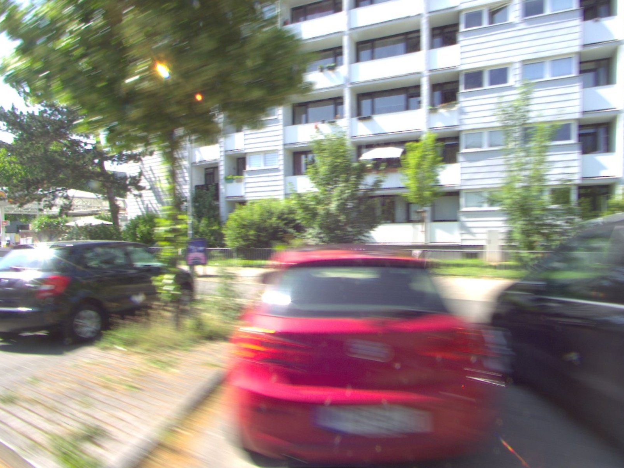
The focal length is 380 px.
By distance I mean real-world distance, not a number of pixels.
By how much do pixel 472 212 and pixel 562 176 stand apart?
386 centimetres

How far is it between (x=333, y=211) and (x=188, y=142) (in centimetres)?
873

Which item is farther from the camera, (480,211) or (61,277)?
(480,211)

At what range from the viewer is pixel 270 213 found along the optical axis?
16.8 metres

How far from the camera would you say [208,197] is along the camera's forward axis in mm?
23650

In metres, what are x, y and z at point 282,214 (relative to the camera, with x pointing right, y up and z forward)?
(-1.27, 0.81, 16.57)

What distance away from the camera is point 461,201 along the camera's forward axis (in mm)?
17644

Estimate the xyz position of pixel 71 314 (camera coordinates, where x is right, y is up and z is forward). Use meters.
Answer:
(-3.46, -1.13, 5.69)

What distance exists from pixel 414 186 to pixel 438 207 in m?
6.31

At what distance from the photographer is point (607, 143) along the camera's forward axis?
1640cm

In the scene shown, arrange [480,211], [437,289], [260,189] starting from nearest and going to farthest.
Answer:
[437,289] < [480,211] < [260,189]

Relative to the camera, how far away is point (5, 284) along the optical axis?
18.2 feet

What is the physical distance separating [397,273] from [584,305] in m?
1.44

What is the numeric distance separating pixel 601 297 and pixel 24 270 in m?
6.81

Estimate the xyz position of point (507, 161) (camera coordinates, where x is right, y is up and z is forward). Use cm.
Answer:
(709, 253, 1361)

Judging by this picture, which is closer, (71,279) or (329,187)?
(71,279)

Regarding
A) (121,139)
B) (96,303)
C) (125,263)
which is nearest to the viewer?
(121,139)

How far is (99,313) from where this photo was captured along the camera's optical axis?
6158mm

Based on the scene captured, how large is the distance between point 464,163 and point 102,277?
51.7ft

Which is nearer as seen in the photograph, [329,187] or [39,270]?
[39,270]

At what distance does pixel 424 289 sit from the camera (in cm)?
254

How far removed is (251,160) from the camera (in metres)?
22.6

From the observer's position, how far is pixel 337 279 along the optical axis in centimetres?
237
